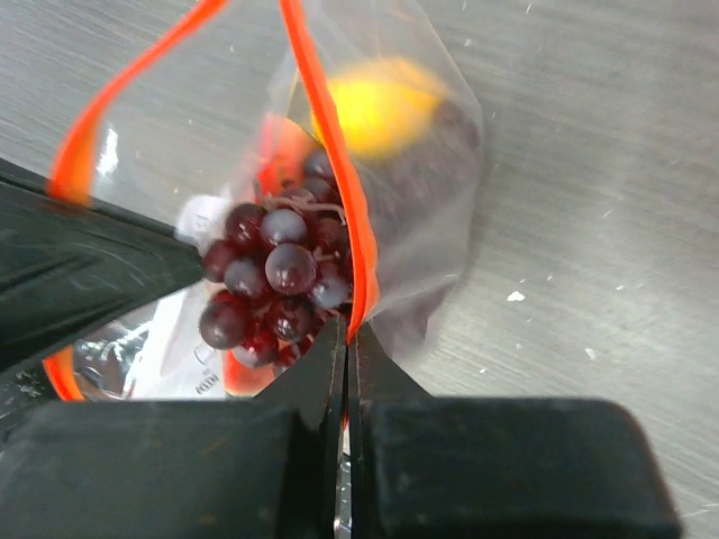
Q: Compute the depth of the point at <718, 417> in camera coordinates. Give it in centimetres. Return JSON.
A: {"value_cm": 29.0}
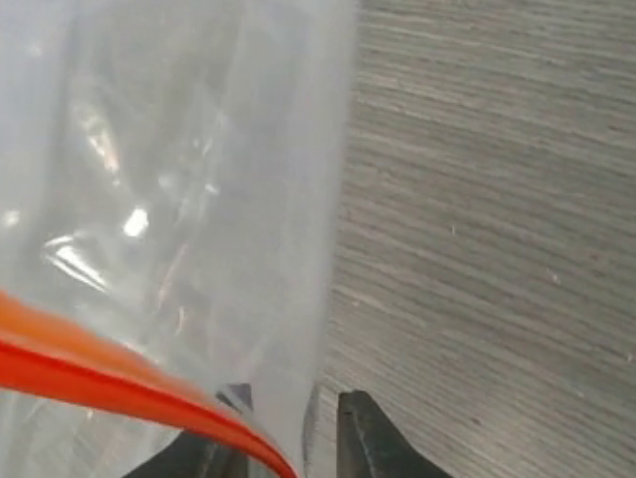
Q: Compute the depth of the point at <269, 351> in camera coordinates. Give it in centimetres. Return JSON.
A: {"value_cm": 26.9}
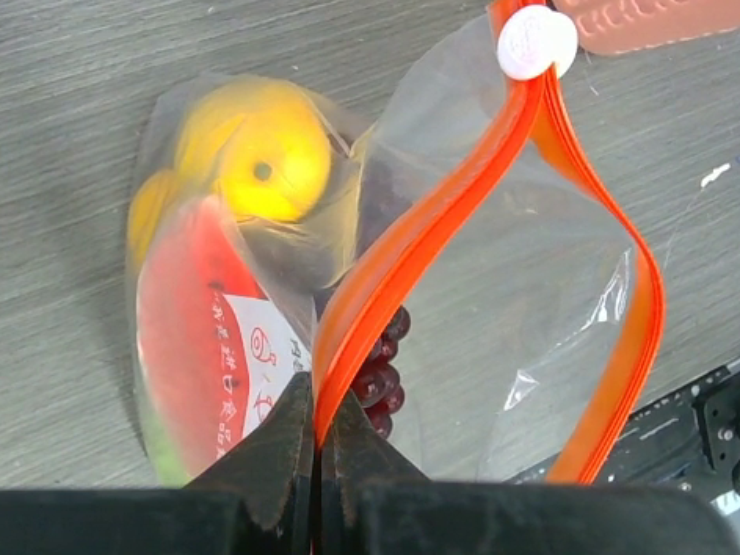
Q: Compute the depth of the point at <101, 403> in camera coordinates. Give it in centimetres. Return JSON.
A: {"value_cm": 32.3}
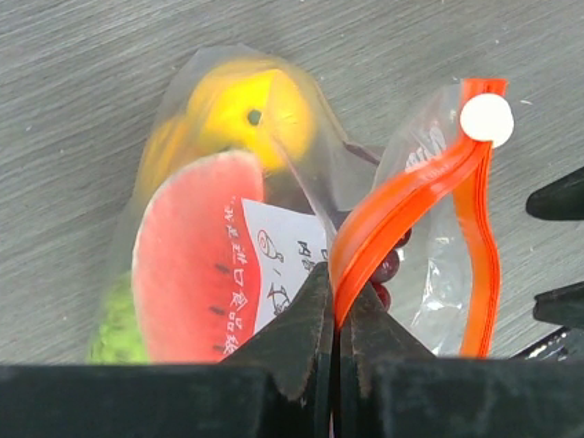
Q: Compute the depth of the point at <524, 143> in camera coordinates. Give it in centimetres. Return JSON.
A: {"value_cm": 39.5}
